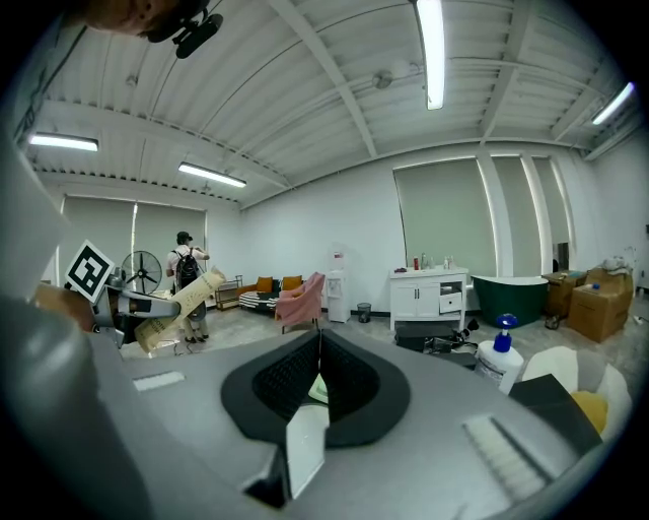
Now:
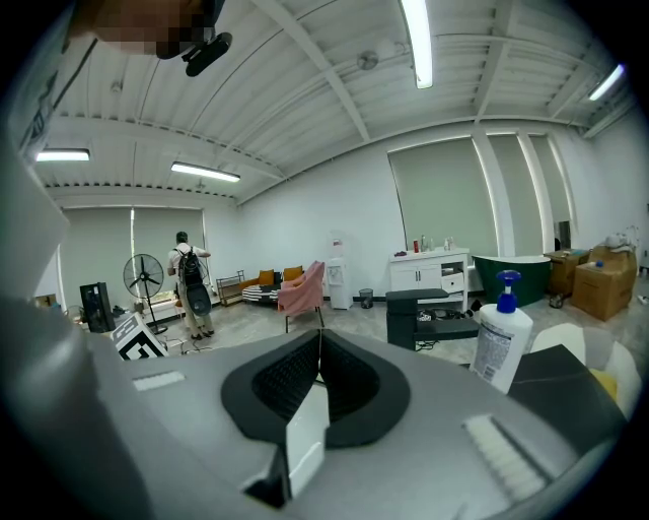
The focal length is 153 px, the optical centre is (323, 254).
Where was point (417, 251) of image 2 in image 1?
[417, 268]
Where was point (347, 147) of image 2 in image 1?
[354, 162]
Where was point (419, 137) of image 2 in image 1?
[425, 156]
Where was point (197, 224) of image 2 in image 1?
[199, 225]
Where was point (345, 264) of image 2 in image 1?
[345, 277]
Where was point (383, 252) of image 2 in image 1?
[383, 267]
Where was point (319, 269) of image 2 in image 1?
[319, 281]
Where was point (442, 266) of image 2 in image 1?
[441, 285]
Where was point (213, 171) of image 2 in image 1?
[220, 174]
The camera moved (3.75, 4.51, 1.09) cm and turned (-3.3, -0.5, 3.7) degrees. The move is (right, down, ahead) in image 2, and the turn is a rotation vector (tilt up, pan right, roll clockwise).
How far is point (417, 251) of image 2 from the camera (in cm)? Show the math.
Same point in image 1: (417, 268)
Lens distortion: too large to triangulate
Depth by eye: about 197.4 cm
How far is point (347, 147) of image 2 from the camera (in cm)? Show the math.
Same point in image 1: (354, 162)
Lens distortion: too large to triangulate
Depth by eye: about 219.4 cm
